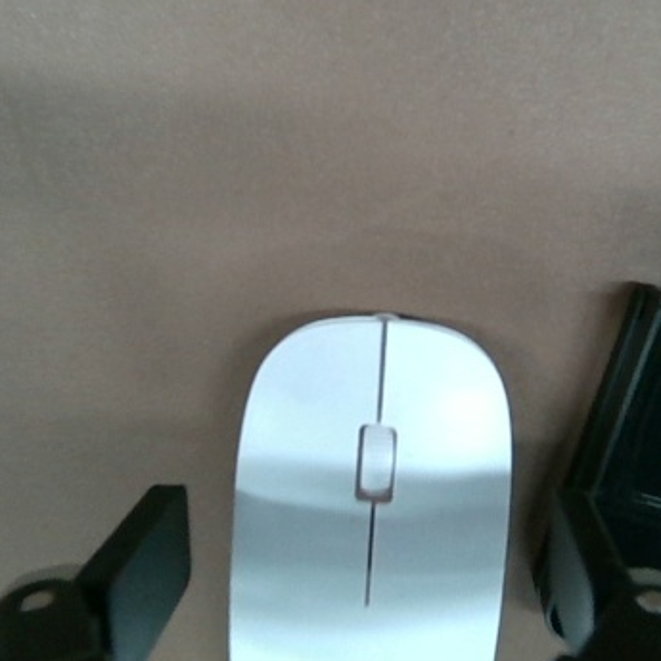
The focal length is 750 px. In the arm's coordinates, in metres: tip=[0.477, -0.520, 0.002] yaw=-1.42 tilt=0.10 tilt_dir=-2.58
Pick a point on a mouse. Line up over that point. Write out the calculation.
Mouse: pixel (374, 460)
Where the gripper would land: (369, 547)
Error right in the image ≈ 0.002 m
Error up in the image ≈ 0.027 m
Image right, in the arm's axes = (cos(yaw), sin(yaw)) = (cos(-1.42), sin(-1.42)) = (0.150, -0.989)
Image up, in the arm's axes = (-sin(yaw), cos(yaw)) = (0.989, 0.150)
Move = error right * image right + error up * image up = 0.002 * (0.150, -0.989) + 0.027 * (0.989, 0.150) = (0.027, 0.002) m
Target = tip + move = (0.477, -0.520) + (0.027, 0.002) = (0.504, -0.518) m
Length of the move = sqrt(0.027^2 + 0.002^2) = 0.027 m
Lined up before moving (within 0.02 m)? 0.027 >= 0.02, so no
